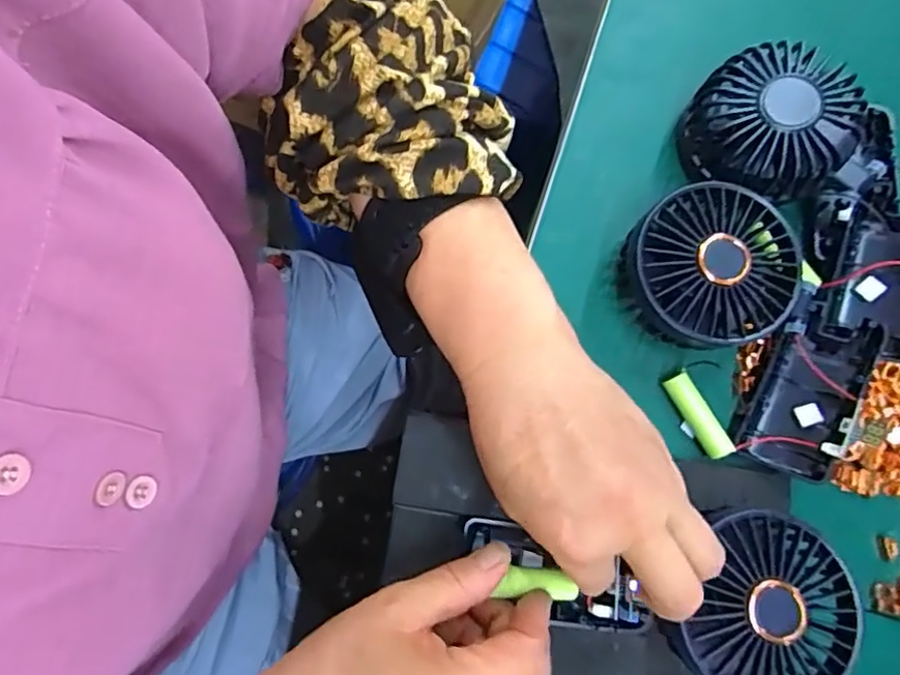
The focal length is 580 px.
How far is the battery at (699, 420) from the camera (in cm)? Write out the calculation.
Edge pixels: (672, 376), (725, 457)
Actual size ≈ 5.4 cm
Size in the image = sqrt((725 - 672)^2 + (457 - 376)^2) = 97 px
Depth = focal length * actual size / size in the image = 580 * 5.4 / 97 = 32.3 cm
